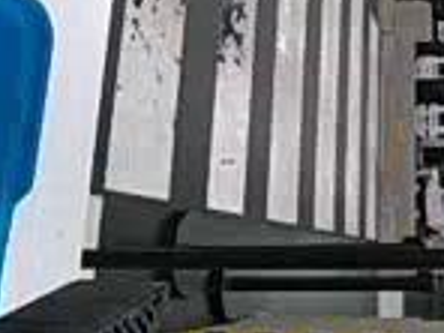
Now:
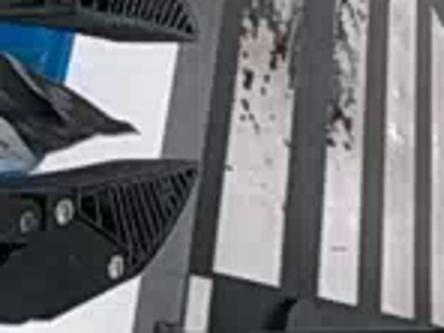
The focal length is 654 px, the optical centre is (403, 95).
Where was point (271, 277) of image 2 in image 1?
[161, 192]
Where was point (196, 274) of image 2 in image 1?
[91, 192]
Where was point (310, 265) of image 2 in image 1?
[199, 179]
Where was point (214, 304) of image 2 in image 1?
[105, 220]
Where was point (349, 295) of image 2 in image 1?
[236, 205]
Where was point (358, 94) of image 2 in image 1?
[249, 10]
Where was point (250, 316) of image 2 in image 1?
[142, 229]
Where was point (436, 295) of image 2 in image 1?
[319, 200]
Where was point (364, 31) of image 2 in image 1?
out of view
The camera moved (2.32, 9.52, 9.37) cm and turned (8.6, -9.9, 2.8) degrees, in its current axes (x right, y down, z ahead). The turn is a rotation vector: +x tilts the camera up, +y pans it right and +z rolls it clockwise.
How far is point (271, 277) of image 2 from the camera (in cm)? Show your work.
In image 1: (161, 192)
Lens distortion: small
Without the rotation = (161, 192) rotated by (-8.6, 9.9, -2.8) degrees = (284, 297)
Disparity in y = 297 - 277 = 20 px
Pixels from centre = 297 - 95 = 202 px
Depth = (focal length · move down - pixels from centre · move ahead) / disparity = (654 · 9.52 - 202 · 9.37) / 20 = (6226.08 - 1892.74) / 20 = 4333.34 / 20 = 216.7 cm
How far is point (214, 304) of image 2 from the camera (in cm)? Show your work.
In image 1: (105, 220)
Lens distortion: small
Without the rotation = (105, 220) rotated by (-8.6, 9.9, -2.8) degrees = (232, 326)
Disparity in y = 326 - 304 = 22 px
Pixels from centre = 326 - 95 = 231 px
Depth = (focal length · move down - pixels from centre · move ahead) / disparity = (654 · 9.52 - 231 · 9.37) / 22 = (6226.08 - 2164.47) / 22 = 4061.61 / 22 = 184.6 cm
